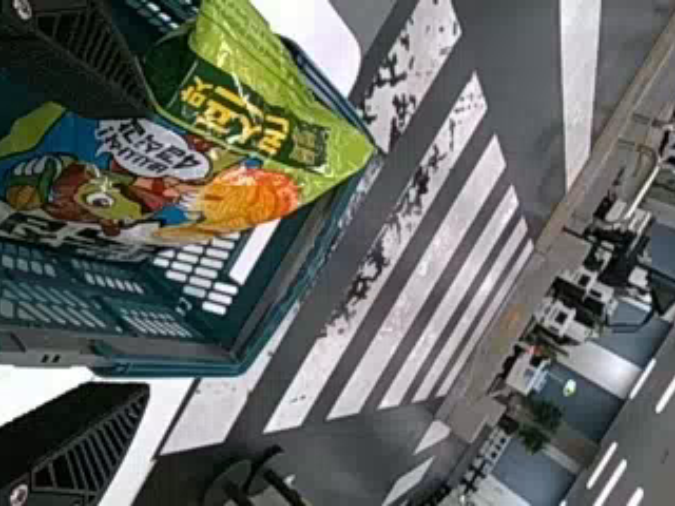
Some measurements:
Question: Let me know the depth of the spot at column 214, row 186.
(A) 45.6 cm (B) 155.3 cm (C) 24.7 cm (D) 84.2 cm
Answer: C

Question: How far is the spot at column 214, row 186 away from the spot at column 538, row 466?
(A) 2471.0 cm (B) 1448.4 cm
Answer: B

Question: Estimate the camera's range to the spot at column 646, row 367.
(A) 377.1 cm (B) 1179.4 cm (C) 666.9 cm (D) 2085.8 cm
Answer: B

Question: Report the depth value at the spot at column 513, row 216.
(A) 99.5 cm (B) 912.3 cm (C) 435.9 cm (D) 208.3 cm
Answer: C

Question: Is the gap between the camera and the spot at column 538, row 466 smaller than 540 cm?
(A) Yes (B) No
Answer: B

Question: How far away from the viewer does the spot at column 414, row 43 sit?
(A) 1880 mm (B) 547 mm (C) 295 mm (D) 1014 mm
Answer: A

